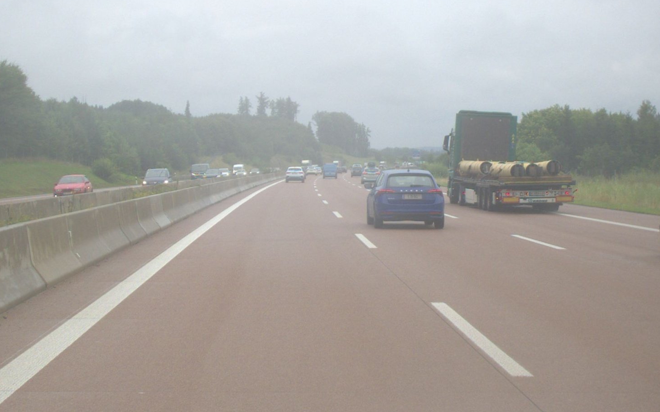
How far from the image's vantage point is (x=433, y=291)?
63.6 feet

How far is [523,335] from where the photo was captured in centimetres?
1430

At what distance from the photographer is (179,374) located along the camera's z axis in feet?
37.8

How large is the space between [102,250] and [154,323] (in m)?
8.66

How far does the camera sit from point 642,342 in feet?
45.3

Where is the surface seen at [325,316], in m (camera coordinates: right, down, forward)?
(-0.04, 1.14, 16.07)

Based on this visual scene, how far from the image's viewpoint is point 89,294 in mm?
18292

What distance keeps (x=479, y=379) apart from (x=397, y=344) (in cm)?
208

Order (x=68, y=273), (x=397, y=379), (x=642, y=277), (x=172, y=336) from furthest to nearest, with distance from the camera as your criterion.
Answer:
1. (x=642, y=277)
2. (x=68, y=273)
3. (x=172, y=336)
4. (x=397, y=379)

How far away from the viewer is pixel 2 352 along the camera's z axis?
41.8 ft

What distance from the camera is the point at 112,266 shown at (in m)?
23.3

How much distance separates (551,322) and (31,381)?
6.25 meters

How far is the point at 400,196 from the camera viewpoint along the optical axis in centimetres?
3647

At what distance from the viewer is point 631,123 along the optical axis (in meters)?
51.9

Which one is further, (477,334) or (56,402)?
(477,334)

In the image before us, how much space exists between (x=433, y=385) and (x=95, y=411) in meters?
2.57

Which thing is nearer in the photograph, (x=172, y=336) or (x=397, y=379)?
(x=397, y=379)

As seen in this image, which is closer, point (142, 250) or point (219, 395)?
point (219, 395)

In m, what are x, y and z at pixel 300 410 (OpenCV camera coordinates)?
(-0.18, 1.27, 9.68)

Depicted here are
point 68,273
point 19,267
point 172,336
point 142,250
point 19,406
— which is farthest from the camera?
point 142,250

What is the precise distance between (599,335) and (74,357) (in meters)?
4.91

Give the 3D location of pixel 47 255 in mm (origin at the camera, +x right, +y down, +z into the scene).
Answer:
(-3482, 604, 19030)

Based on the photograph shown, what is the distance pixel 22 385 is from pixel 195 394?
1.28 metres
